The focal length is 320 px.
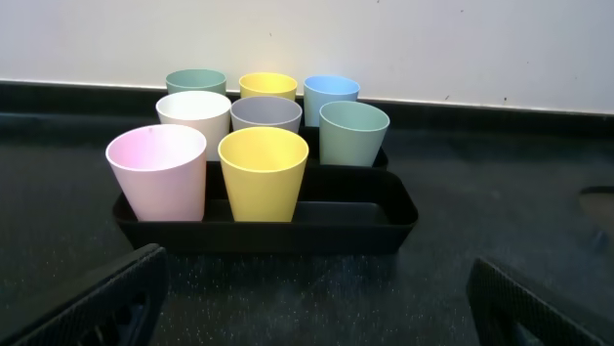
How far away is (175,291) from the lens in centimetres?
24.3

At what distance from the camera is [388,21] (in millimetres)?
435

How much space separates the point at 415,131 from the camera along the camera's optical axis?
51.2 cm

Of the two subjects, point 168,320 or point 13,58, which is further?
point 13,58

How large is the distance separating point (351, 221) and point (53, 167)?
349 millimetres

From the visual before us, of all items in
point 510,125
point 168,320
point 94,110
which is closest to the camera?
point 168,320

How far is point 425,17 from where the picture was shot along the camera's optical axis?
0.44 m

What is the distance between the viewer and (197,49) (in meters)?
0.43

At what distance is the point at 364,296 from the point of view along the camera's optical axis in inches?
10.03

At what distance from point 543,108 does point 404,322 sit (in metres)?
0.49

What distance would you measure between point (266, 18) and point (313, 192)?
248mm

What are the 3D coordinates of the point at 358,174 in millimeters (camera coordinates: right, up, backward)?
(53, -2, -327)

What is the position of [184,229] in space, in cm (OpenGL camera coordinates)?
(-10.1, -4.6, -25.9)

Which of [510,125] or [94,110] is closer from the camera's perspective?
[94,110]

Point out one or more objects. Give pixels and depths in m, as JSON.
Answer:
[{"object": "yellow cup", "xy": [264, 174], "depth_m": 0.233}, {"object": "pink cup", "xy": [158, 172], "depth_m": 0.231}, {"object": "black tray", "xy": [387, 205], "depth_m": 0.336}]

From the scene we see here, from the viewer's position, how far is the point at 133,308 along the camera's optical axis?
0.08 m

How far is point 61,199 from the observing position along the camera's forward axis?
0.32 m

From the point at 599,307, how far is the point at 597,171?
314 millimetres
